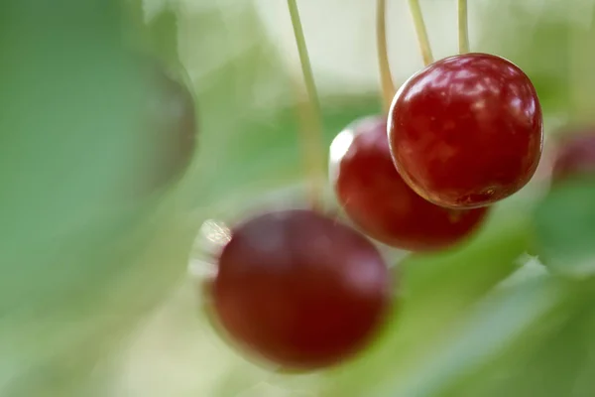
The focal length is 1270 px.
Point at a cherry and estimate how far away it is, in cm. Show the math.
Position in the image: (300, 289)
Endpoints: (217, 273), (388, 303)
Apparent size = sqrt((388 - 217)^2 + (303 - 273)^2) = 174 px
True size ≈ 1.9 cm
Depth = focal length * true size / apparent size = 1270 * 1.9 / 174 = 13.9 cm
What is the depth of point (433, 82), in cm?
10.5
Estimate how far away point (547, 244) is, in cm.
13.7
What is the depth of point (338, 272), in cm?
13.9
